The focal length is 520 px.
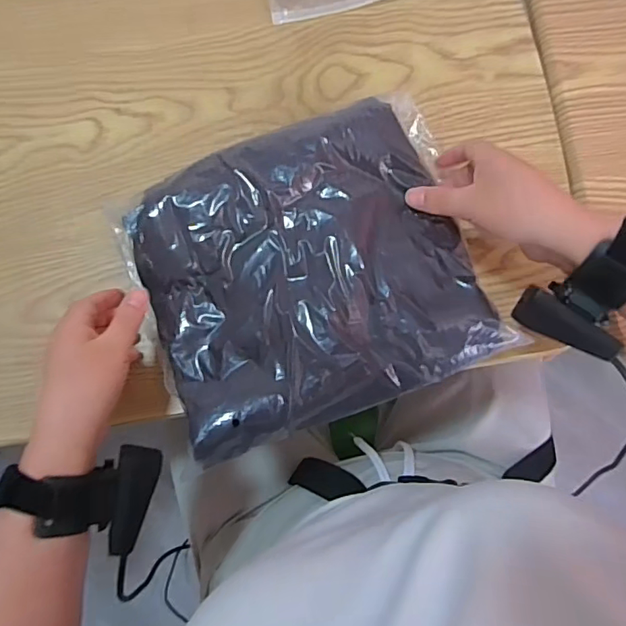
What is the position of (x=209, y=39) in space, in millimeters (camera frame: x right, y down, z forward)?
(-100, -265, 505)

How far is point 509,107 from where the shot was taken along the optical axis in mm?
486

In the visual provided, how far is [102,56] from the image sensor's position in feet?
1.642

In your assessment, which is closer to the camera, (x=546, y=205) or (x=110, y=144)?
(x=546, y=205)

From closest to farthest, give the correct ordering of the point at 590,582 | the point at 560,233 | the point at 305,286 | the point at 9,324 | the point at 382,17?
the point at 590,582 → the point at 560,233 → the point at 305,286 → the point at 9,324 → the point at 382,17

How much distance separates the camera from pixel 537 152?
1.547 feet

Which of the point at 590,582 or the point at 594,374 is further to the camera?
the point at 594,374

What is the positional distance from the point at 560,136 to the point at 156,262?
37.6cm

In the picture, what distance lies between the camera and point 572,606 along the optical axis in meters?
0.215

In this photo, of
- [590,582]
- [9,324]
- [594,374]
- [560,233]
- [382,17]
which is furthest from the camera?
[594,374]

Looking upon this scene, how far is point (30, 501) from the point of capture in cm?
31.4

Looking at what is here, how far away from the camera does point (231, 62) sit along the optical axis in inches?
19.61

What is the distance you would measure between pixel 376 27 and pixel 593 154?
0.771ft

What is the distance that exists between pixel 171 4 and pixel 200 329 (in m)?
0.338

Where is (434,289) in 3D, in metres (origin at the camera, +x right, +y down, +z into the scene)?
(0.090, -0.017, 0.386)

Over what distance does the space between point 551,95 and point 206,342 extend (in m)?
0.389

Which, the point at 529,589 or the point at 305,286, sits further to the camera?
the point at 305,286

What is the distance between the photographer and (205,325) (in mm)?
410

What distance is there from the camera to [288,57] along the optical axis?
1.633 feet

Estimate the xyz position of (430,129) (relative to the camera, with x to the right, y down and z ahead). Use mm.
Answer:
(107, -168, 477)

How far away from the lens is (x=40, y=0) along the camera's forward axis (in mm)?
524

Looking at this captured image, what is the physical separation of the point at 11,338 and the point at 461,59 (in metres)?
0.482

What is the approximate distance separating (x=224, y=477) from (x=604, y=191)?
47.9 centimetres
